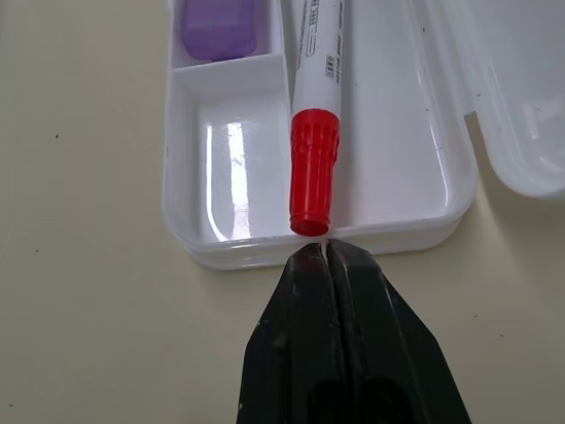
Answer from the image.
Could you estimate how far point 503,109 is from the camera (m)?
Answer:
Estimated at 0.115 metres.
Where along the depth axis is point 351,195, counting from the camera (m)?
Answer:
About 0.124 metres.
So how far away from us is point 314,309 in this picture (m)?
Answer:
Estimated at 0.071 metres.
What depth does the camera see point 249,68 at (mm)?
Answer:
The camera is 134 millimetres from point 249,68.
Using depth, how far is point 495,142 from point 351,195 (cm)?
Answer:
Just about 4.3 centimetres.
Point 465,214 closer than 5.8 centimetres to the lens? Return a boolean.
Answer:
false
